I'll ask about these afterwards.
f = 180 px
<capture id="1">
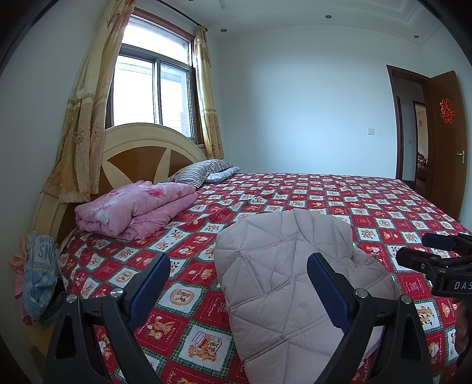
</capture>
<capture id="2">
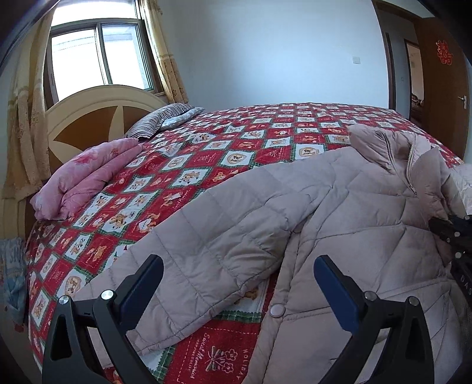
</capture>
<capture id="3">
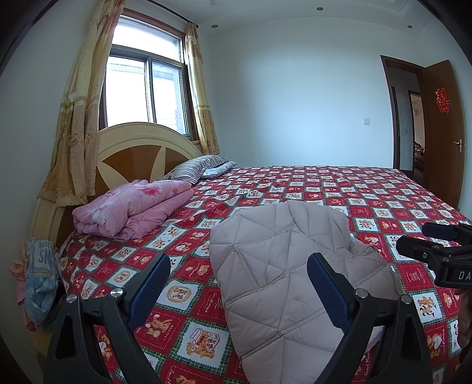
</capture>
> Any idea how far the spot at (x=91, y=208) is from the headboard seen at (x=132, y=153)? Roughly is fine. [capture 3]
62 centimetres.
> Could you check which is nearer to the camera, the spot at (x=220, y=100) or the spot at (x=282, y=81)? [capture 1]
The spot at (x=282, y=81).
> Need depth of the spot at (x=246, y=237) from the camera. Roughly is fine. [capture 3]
31 centimetres.
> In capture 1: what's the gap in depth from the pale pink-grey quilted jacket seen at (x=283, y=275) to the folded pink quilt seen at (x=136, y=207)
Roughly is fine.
36 centimetres.
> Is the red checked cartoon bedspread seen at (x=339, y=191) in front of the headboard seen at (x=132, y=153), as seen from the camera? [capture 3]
Yes.
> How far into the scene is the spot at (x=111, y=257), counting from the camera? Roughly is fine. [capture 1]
48 centimetres.
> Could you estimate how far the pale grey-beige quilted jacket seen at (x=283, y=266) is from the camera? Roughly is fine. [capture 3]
26 centimetres.
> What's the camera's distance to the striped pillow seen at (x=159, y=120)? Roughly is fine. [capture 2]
109 centimetres.
